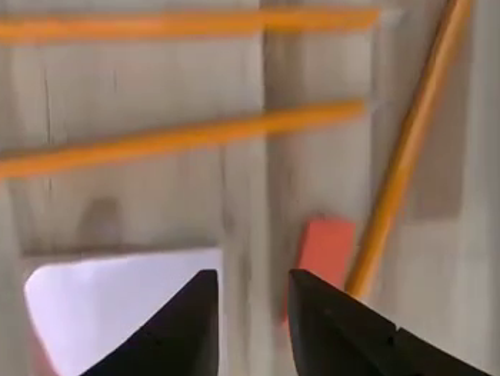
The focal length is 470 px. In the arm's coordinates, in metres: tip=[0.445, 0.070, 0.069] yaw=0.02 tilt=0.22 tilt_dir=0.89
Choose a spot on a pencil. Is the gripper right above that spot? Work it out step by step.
Pencil: at (22, 165)
Spot straight below the gripper: (215, 215)
Gap right in the picture ≈ -0.071 m
Gap up in the picture ≈ 0.021 m
Picture right, in the arm's axes = (cos(yaw), sin(yaw)) = (cos(0.02), sin(0.02)) = (1.000, 0.020)
Picture up, in the arm's axes = (-sin(yaw), cos(yaw)) = (-0.020, 1.000)
Move = gap right × picture right + gap up × picture up = -0.071 × (1.000, 0.020) + 0.021 × (-0.020, 1.000) = (-0.071, 0.020) m
New position = tip + move = (0.445, 0.070) + (-0.071, 0.020) = (0.374, 0.090) m
Distance to move = √((-0.071)² + 0.020²) = 0.074 m
Lined up (within 0.02 m)? 0.074 ≥ 0.02, so no
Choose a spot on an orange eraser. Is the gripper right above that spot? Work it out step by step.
Orange eraser: at (329, 243)
Spot straight below the gripper: (215, 215)
Gap right in the picture ≈ 0.048 m
Gap up in the picture ≈ -0.013 m
Picture right, in the arm's axes = (cos(yaw), sin(yaw)) = (cos(0.02), sin(0.02)) = (1.000, 0.020)
Picture up, in the arm's axes = (-sin(yaw), cos(yaw)) = (-0.020, 1.000)
Move = gap right × picture right + gap up × picture up = 0.048 × (1.000, 0.020) + (-0.013) × (-0.020, 1.000) = (0.048, -0.012) m
New position = tip + move = (0.445, 0.070) + (0.048, -0.012) = (0.493, 0.058) m
Distance to move = √(0.048² + (-0.012)²) = 0.049 m
Lined up (within 0.02 m)? 0.049 ≥ 0.02, so no
